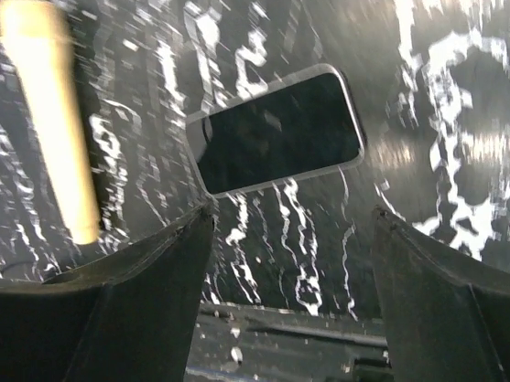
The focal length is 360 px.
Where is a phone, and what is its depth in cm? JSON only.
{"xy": [298, 130], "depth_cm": 26.6}
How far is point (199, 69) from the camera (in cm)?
28.9
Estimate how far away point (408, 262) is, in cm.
9.6
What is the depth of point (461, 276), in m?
0.08
